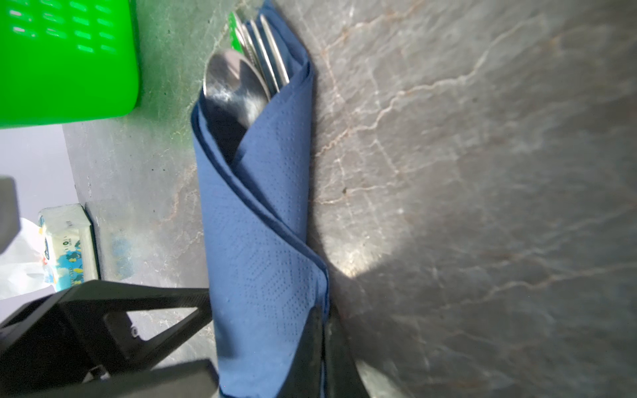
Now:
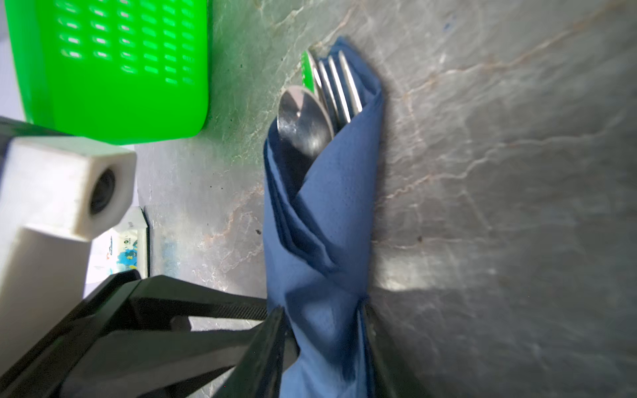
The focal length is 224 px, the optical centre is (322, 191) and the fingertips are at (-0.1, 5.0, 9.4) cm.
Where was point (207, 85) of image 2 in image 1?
[136, 56]
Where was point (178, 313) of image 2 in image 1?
[111, 310]
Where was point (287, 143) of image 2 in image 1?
[221, 112]
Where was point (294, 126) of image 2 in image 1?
[226, 94]
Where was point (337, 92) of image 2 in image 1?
[261, 52]
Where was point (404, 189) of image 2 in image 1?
[328, 146]
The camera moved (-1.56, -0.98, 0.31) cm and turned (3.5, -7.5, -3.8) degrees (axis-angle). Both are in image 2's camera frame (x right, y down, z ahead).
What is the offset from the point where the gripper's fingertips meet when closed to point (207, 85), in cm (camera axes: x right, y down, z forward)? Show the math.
Same point in image 1: (136, 56)
Lens distortion: small, but non-square pixels can throw off triangulation
Depth ≈ 19.0 cm
Right of the camera ≈ -9.8 cm
Down from the camera ≈ -8.4 cm
Offset = (right, down, depth) − fingertips = (-9.8, -8.4, 19.0) − (-0.1, 5.0, 9.4) = (-9.7, -13.4, 9.6) cm
Between the fingers? no
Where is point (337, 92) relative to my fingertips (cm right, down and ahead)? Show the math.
Same point in image 1: (261, 52)
Lens distortion: small
With the camera's turn undone = (261, 52) rotated by (-3.5, 7.5, 3.8) degrees = (301, 71)
Disparity in x = 301 − 337 = -36 px
Pixels from centre = 301 − 322 = -21 px
Depth = (focal length × move right − pixels from centre × move ahead) / disparity = (224 × (-1.56) − (-21) × 0.31) / (-36) = (-349.44 − (-6.51)) / (-36) = -342.93 / (-36) = 9.5 cm
Right of the camera ≈ 0.7 cm
Down from the camera ≈ -3.9 cm
Offset = (right, down, depth) − fingertips = (0.7, -3.9, 9.5) − (-0.1, 5.0, 9.4) = (0.8, -8.9, 0.1) cm
Between the fingers? no
